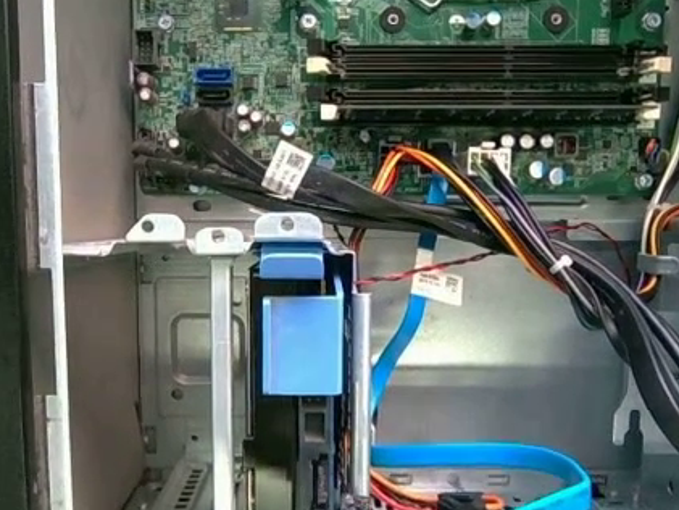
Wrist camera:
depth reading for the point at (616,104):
29.8 cm
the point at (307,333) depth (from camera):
16.6 cm
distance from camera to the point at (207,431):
31.9 cm
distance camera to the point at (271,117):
29.9 cm
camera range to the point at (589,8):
30.5 cm
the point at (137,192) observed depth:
30.5 cm
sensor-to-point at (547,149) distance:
30.4 cm
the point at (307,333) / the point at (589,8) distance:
22.8 cm
